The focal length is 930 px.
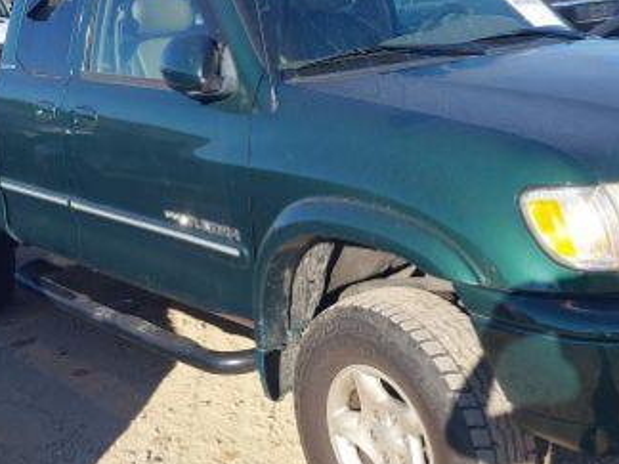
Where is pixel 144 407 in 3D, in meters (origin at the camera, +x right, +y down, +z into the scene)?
(-0.72, 0.77, 4.15)

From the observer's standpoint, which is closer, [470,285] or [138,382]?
[470,285]

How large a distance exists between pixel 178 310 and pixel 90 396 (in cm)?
88

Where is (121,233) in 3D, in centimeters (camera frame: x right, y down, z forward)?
(-75, 1, 377)

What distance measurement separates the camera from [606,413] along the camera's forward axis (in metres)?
2.33

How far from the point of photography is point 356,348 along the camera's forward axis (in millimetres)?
2789

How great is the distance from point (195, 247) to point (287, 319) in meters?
0.47

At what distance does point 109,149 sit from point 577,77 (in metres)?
1.78

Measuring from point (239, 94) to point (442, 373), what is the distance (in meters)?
1.18

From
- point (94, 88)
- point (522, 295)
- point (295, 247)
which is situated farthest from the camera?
point (94, 88)

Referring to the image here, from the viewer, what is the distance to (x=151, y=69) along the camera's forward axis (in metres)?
3.57

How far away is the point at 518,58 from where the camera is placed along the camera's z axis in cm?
325

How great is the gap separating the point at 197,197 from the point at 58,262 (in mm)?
2258

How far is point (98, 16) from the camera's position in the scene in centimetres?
386

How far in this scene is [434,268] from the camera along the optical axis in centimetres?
249

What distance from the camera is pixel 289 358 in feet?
10.7

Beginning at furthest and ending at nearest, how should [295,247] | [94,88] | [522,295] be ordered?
[94,88] > [295,247] > [522,295]

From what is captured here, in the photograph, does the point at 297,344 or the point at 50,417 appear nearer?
the point at 297,344

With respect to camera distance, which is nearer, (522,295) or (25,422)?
(522,295)

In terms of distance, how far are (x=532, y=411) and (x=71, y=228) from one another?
2.35 m

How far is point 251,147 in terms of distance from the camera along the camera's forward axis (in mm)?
3059

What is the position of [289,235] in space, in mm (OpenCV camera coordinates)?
(-61, 11, 2893)

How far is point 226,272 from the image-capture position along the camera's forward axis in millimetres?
3324
